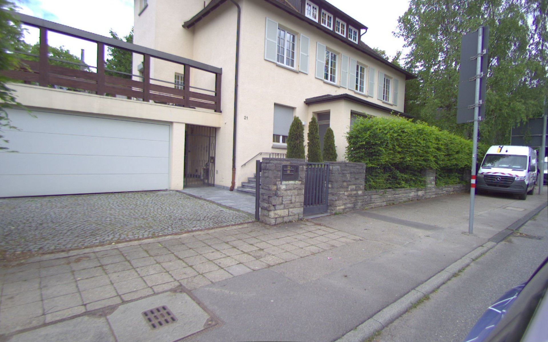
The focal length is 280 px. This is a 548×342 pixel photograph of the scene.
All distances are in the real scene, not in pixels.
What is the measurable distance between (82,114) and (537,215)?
48.4 ft

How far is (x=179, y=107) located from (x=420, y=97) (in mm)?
16134

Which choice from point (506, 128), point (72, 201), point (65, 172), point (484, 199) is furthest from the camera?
point (506, 128)

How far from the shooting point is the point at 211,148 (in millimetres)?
12704

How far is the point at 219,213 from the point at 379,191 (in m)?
5.20

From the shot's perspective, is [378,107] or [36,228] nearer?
[36,228]

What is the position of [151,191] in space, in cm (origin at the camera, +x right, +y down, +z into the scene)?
(-440, 84, 1045)

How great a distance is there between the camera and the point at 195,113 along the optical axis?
11270mm

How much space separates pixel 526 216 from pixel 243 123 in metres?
9.73

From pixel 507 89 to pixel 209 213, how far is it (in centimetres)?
1979

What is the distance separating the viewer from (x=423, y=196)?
1144 cm

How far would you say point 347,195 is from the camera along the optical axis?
801 centimetres

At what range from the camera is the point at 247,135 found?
11.3m

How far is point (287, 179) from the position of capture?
21.0ft

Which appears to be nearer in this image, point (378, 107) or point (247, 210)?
point (247, 210)

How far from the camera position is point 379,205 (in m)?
9.19

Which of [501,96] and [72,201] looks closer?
[72,201]

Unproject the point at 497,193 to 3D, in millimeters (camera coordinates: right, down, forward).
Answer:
(12090, 1298, 15046)

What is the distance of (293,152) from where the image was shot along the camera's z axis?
32.6ft

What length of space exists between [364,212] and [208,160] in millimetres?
7205

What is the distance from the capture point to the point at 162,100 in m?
10.5

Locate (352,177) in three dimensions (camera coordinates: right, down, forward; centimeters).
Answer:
(236, 26, 809)

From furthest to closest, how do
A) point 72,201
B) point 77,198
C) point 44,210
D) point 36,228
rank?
point 77,198 > point 72,201 > point 44,210 > point 36,228
